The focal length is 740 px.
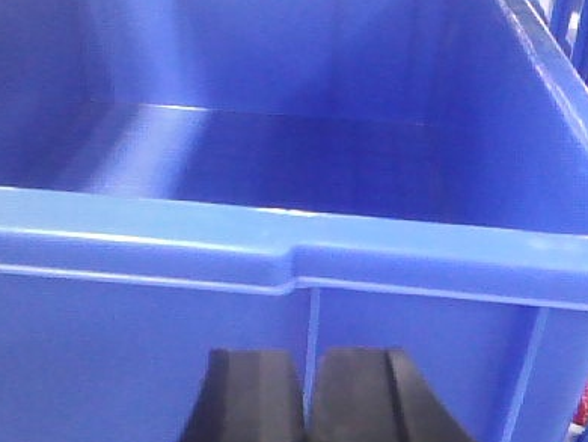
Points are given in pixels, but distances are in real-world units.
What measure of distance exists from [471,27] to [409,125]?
162 millimetres

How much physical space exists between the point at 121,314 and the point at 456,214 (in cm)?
32.4

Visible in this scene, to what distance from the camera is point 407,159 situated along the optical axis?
614mm

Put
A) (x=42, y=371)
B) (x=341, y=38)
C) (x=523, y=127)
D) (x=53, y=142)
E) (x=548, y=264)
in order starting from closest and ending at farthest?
1. (x=548, y=264)
2. (x=42, y=371)
3. (x=523, y=127)
4. (x=53, y=142)
5. (x=341, y=38)

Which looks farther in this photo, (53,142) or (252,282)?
(53,142)

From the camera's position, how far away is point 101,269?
21.1 cm

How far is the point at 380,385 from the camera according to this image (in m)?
0.10

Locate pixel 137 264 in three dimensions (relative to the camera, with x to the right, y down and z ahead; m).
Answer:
(-0.044, 0.012, 0.210)

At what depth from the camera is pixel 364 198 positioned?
558 mm

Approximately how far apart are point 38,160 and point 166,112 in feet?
0.45

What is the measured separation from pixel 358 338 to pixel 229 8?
1.533 feet

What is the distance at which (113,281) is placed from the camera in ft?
0.69

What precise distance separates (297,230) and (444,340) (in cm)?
6.0

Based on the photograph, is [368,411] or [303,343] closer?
[368,411]

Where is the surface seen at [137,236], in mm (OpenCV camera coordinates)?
(-43, 4, 209)

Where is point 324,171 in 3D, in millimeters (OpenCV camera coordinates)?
(25, -40, 592)

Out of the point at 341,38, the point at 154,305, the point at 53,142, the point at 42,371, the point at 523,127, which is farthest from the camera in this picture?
the point at 341,38

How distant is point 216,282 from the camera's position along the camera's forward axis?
212 mm

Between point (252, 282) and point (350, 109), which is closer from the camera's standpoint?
point (252, 282)

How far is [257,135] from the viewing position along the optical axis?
25.23 inches

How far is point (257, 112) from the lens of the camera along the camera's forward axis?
0.68 metres

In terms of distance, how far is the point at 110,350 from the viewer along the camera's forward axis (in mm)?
244

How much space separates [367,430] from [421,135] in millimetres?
576
